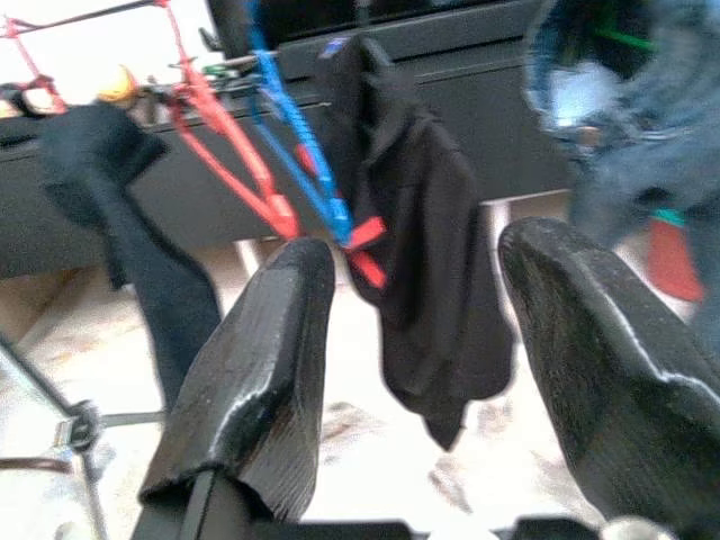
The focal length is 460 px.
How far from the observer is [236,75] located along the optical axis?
3.524ft

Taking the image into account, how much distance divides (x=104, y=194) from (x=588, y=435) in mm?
382

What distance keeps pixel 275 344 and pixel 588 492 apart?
0.053 metres

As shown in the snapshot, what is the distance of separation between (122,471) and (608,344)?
1.037 metres

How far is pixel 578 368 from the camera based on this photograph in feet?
0.221

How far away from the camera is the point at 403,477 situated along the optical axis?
80.4cm

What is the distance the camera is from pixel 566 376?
7.1 cm

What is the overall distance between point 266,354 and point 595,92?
51.5cm

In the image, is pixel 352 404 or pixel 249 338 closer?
pixel 249 338

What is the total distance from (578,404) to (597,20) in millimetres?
524

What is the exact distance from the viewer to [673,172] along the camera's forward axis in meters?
0.357

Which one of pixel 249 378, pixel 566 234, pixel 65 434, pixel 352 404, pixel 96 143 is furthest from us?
pixel 352 404

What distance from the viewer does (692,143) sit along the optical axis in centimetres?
34.2

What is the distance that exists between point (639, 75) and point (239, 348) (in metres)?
0.447

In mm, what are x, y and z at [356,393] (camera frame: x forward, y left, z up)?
(934, 9, -268)

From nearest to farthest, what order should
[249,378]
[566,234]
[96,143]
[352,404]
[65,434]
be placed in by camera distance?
[249,378] < [566,234] < [96,143] < [65,434] < [352,404]

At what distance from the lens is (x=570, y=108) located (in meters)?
0.473

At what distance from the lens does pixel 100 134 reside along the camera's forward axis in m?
0.359

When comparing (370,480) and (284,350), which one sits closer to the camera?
(284,350)

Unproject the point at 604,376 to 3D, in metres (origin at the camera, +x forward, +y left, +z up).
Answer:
(0.062, -0.033, -0.016)

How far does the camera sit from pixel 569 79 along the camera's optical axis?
1.586ft

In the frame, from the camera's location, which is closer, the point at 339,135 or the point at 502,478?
the point at 339,135

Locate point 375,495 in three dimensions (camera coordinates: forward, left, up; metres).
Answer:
(0.788, -0.025, -0.407)
